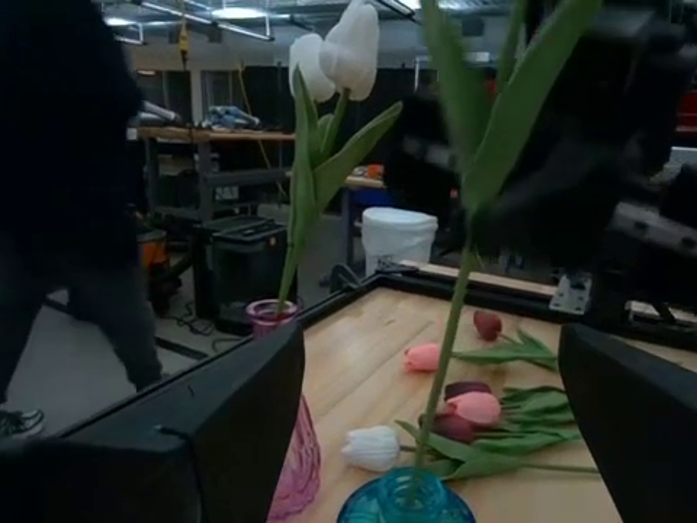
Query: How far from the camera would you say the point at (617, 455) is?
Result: approximately 0.080 meters
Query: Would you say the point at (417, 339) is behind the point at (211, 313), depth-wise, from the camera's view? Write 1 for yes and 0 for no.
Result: 0
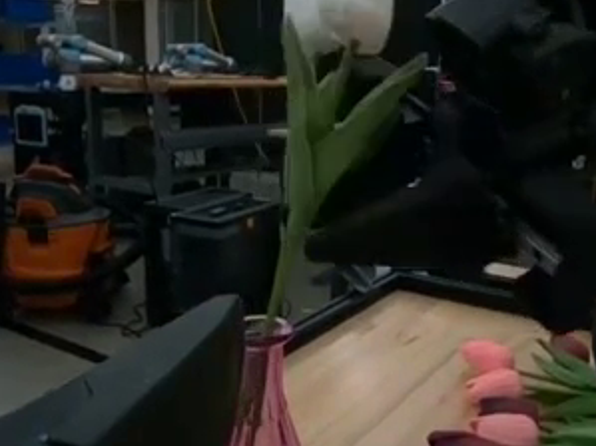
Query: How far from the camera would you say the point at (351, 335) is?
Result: approximately 0.684 meters
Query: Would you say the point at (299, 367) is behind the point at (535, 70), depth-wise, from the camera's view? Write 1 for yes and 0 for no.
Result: 1
